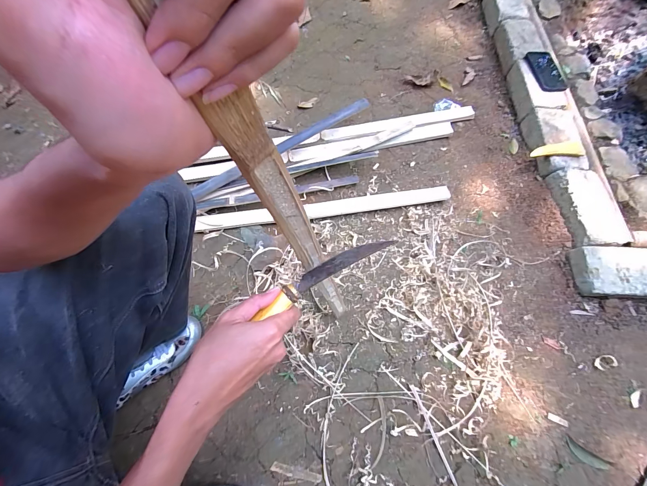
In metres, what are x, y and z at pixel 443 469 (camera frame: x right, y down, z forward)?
(0.218, 0.408, 0.536)

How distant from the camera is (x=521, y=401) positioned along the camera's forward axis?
1.932ft

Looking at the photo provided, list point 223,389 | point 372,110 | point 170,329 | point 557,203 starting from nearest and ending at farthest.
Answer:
point 223,389
point 170,329
point 557,203
point 372,110

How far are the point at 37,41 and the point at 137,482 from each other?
0.938ft

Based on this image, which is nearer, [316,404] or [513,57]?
[316,404]

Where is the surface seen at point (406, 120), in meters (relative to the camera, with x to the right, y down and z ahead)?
(0.245, -0.360, 0.876)

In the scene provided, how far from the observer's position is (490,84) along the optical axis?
39.20 inches

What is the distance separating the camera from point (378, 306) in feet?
2.072

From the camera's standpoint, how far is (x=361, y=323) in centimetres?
62.3

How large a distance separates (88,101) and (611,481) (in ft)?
2.918

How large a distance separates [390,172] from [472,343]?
0.465 m

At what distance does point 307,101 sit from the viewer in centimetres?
91.7

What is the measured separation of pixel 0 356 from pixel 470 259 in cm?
78.8

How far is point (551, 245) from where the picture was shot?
2.352 feet

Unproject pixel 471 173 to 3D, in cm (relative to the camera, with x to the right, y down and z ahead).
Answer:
(41.6, -19.5, 83.2)

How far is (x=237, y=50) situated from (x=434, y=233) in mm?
689

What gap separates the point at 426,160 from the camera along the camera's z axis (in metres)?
0.843

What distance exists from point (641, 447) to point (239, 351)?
0.808m

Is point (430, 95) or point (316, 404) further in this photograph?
point (430, 95)

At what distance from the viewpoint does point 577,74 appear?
0.960m

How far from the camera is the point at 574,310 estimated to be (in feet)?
2.165

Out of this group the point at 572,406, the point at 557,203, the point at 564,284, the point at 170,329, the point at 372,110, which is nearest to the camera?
the point at 170,329
